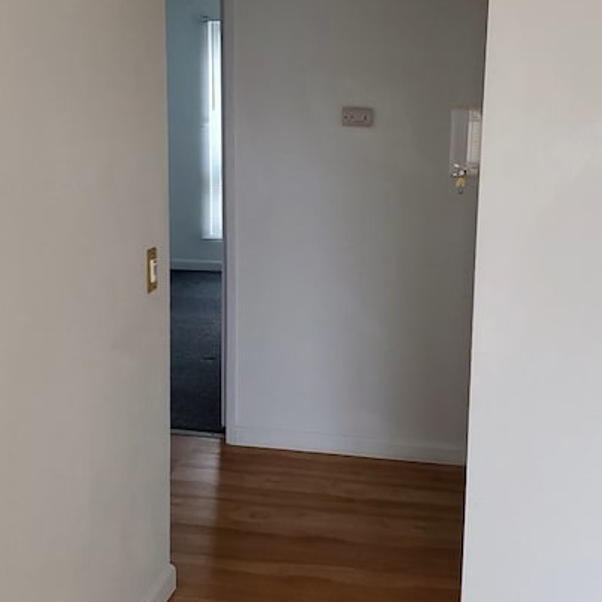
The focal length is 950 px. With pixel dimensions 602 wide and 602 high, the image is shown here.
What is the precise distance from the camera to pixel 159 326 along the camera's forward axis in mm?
2865

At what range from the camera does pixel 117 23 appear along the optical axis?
243 cm

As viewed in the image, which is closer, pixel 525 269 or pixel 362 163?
pixel 525 269

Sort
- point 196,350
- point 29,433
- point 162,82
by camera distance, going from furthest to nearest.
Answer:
point 196,350, point 162,82, point 29,433

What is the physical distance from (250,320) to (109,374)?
1.78 meters

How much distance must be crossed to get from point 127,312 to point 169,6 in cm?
602

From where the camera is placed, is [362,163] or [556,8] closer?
[556,8]

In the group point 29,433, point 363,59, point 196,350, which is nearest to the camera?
point 29,433

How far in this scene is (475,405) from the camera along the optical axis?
2.33 m

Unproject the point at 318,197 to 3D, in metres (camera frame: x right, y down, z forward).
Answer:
(0.08, -0.45, 4.10)

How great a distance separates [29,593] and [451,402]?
2.41 metres

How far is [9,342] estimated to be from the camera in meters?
1.93

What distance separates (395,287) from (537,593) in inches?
74.8

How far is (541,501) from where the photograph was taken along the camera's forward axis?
7.69ft

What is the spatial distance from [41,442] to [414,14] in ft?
8.31

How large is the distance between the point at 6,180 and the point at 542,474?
4.65ft

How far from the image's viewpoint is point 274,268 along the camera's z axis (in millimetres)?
4197

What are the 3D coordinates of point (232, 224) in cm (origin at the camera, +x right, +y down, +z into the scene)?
(-30, -34, 420)

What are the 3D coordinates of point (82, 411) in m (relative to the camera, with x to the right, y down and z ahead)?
(-0.53, 0.27, 2.34)

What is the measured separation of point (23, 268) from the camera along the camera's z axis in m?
1.97

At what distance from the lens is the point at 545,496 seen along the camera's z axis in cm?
234

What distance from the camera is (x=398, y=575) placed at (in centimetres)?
326

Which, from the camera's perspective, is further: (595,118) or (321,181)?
(321,181)
